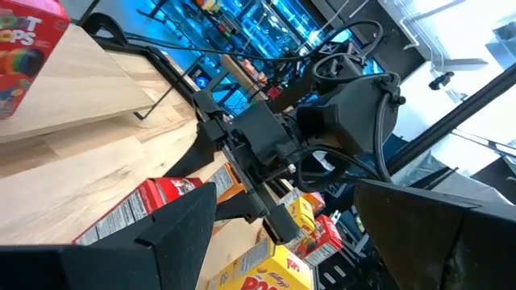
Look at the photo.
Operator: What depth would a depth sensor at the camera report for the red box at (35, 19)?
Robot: roughly 7.3 in
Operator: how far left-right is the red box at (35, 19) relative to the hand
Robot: left by 6.8 in
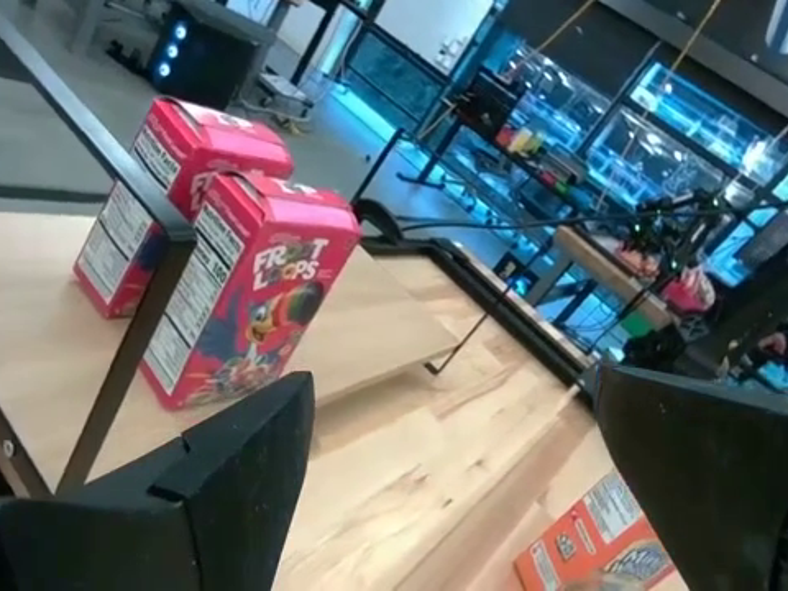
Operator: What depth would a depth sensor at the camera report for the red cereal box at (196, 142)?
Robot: roughly 9.8 in
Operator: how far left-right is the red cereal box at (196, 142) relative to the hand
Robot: left by 4.2 in
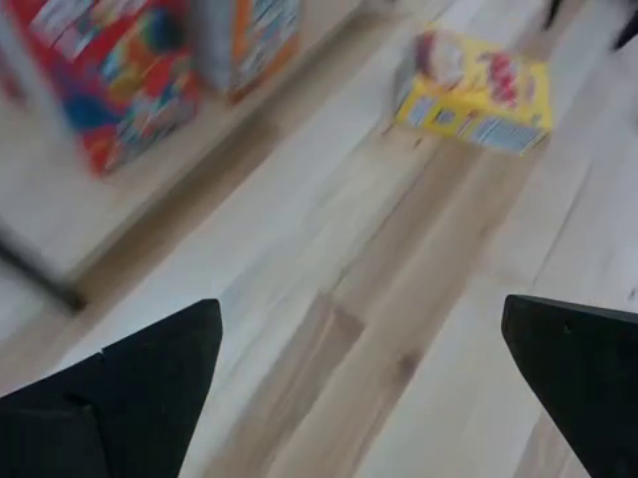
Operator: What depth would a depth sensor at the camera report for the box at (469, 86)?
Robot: roughly 13.3 in
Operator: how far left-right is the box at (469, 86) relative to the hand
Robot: right by 4.2 in
